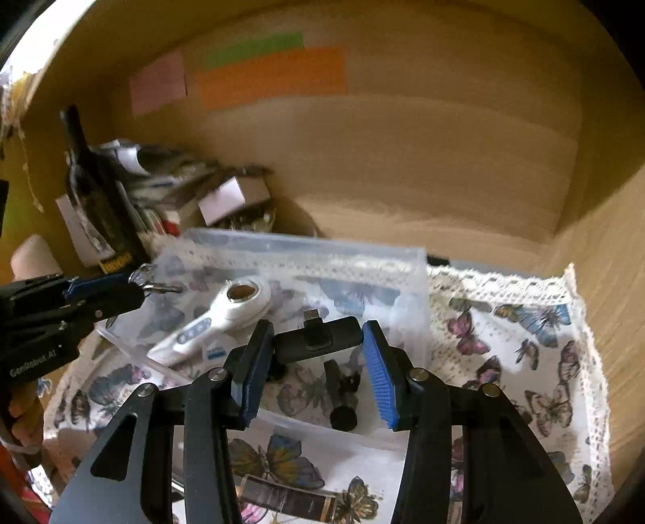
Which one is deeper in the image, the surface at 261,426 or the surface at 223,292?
The surface at 223,292.
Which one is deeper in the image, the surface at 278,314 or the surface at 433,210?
The surface at 433,210.
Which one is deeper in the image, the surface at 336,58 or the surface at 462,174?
The surface at 462,174.
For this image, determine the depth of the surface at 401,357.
About 8.9 centimetres.
